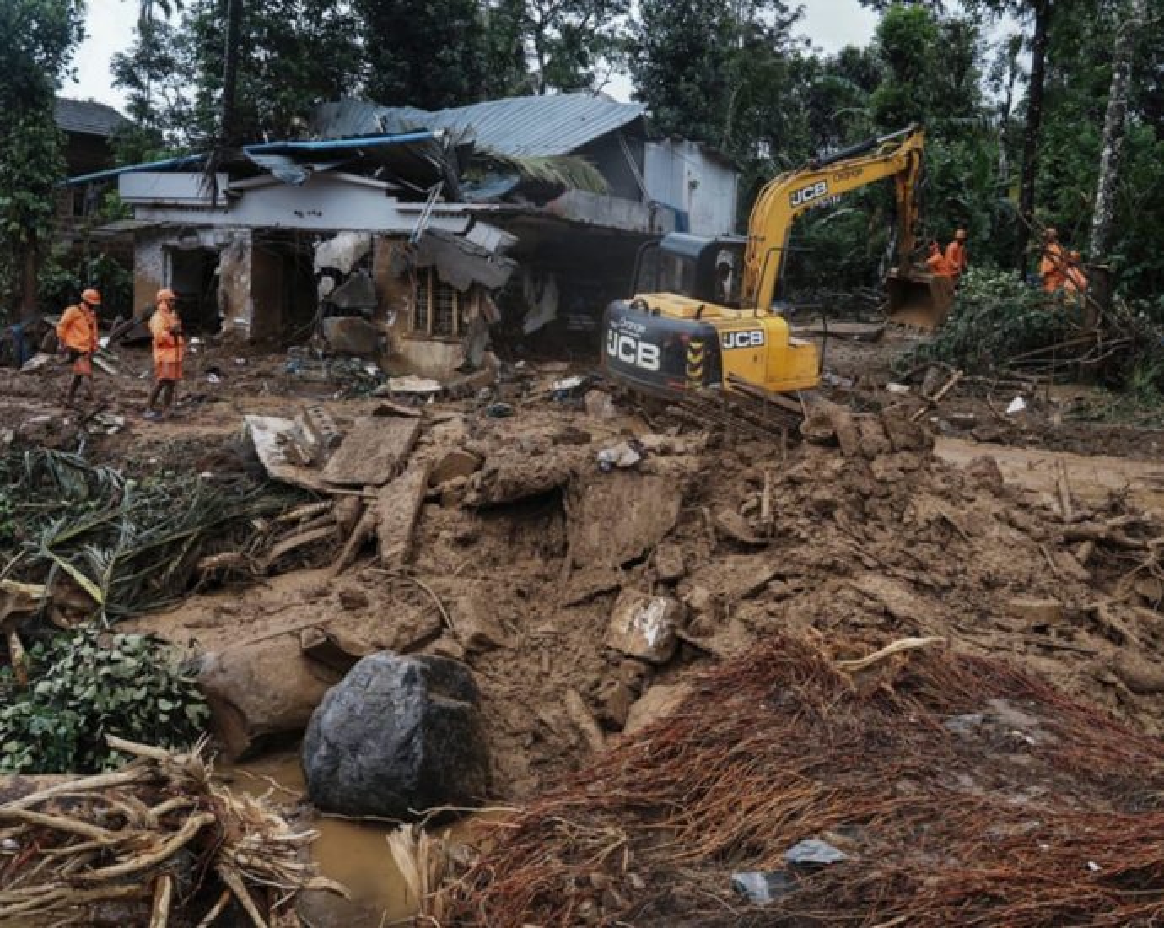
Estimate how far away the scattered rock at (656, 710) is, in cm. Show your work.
Edge pixels: (622, 734), (687, 683)
Actual span ≈ 46.9 cm
Span in pixels = √((687 − 622)² + (734 − 683)²) = 83 px
Focal length ≈ 1070 px
Depth = focal length × actual span / span in pixels = 1070 × 46.9 / 83 = 604.6 cm
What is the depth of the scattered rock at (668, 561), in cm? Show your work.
Edge pixels: (669, 543), (669, 583)
Actual span ≈ 26.9 cm
Span in pixels = 583 − 543 = 40 px
Depth = focal length × actual span / span in pixels = 1070 × 26.9 / 40 = 719.6 cm
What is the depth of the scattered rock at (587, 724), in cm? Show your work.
Edge pixels: (566, 690), (602, 749)
Actual span ≈ 40.4 cm
Span in pixels = √((602 − 566)² + (749 − 690)²) = 69 px
Depth = focal length × actual span / span in pixels = 1070 × 40.4 / 69 = 626.5 cm
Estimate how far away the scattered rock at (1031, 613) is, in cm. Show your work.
Edge pixels: (1006, 610), (1063, 613)
Actual span ≈ 35.8 cm
Span in pixels = √((1063 − 1006)² + (613 − 610)²) = 57 px
Depth = focal length × actual span / span in pixels = 1070 × 35.8 / 57 = 672.0 cm
